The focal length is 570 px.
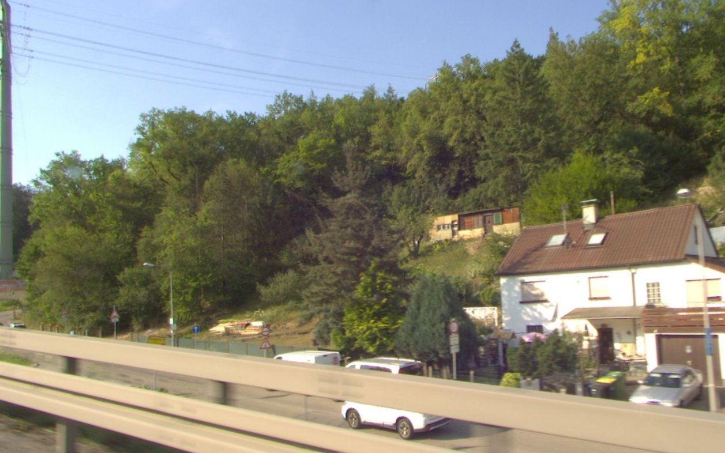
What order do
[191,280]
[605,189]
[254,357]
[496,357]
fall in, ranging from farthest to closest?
[191,280]
[605,189]
[254,357]
[496,357]

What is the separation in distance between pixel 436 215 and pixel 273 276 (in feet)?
64.8

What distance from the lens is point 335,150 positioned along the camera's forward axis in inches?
2966

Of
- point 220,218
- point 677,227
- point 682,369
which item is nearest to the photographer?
point 682,369

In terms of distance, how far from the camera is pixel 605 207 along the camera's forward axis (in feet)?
128

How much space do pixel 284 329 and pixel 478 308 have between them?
2022 cm

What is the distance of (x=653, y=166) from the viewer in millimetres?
50004

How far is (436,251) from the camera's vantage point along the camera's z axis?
57248 millimetres

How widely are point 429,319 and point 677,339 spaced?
11.2 m

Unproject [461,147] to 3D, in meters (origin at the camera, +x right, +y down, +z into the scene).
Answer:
(11.70, -8.91, 66.20)

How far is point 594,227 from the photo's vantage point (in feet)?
106

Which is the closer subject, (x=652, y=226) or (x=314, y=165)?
(x=652, y=226)

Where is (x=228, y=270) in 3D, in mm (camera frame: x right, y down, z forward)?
(-13769, 4447, 60408)

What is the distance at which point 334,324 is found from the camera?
97.1 ft

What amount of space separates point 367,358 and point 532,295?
10.3 metres

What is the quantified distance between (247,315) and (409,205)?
24679 mm

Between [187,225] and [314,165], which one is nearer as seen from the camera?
[187,225]

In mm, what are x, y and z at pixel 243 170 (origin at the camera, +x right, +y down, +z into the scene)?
(-13386, -6066, 66821)

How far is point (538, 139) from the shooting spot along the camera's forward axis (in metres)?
48.3

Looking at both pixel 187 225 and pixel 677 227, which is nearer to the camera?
pixel 677 227

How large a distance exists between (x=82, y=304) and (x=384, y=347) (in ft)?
152

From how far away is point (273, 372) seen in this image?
30.2m

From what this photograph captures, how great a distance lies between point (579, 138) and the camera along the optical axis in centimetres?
5637
